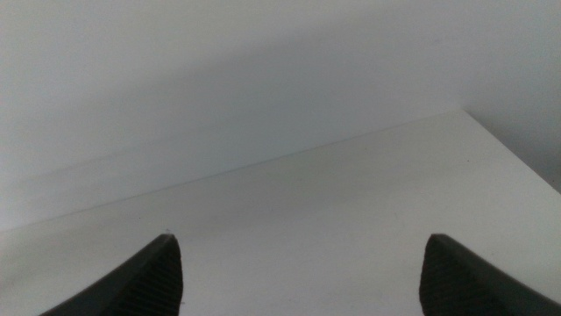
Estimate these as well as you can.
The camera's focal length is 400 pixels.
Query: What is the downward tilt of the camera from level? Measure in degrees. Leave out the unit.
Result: 24
